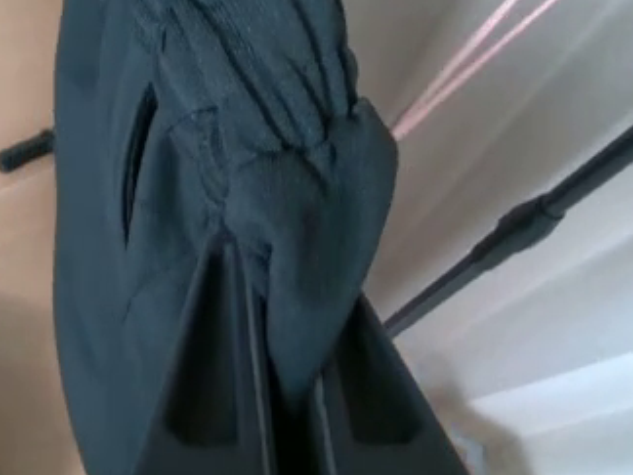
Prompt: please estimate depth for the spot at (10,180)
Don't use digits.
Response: one thousand three hundred twenty-one millimetres

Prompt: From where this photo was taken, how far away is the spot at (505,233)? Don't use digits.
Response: five hundred eighty-five millimetres

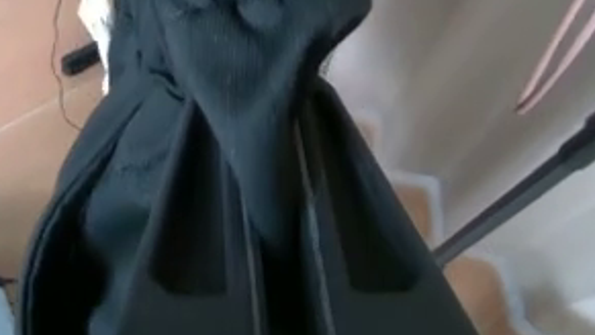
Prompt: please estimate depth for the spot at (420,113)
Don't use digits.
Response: one thousand two hundred sixty-four millimetres

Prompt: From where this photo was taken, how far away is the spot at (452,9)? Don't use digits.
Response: one thousand ninety-seven millimetres

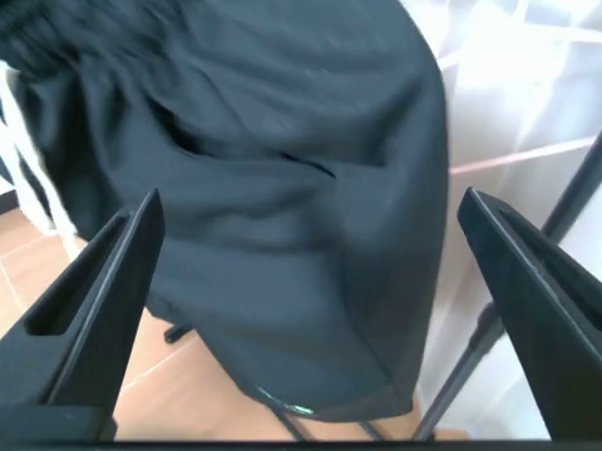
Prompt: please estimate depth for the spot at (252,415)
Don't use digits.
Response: one thousand two hundred thirty-five millimetres

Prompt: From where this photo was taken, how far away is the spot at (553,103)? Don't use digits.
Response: six hundred thirty-three millimetres

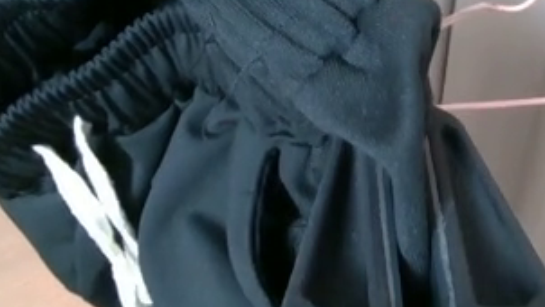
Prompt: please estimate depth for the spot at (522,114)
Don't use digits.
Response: nine hundred sixteen millimetres

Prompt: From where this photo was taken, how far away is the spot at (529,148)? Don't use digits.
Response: nine hundred thirty-seven millimetres

